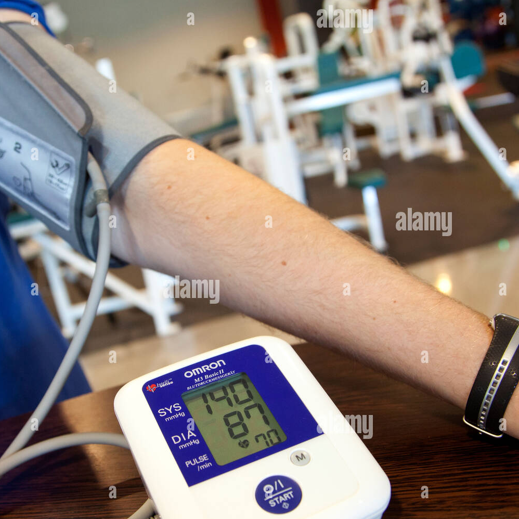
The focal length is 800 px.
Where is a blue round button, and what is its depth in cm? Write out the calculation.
Position in the image: (277, 494)
Edge pixels: (255, 494), (301, 494)
Apparent span = 301 - 255 = 46 px
True span ≈ 2.2 cm
Depth = focal length * true span / apparent span = 800 * 2.2 / 46 = 38.3 cm
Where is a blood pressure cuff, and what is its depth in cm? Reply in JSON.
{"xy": [41, 125], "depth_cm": 48.5}
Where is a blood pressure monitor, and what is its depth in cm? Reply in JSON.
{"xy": [249, 464], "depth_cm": 38.5}
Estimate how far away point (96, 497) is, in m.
0.42
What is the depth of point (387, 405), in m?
0.46
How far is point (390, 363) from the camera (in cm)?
44.4
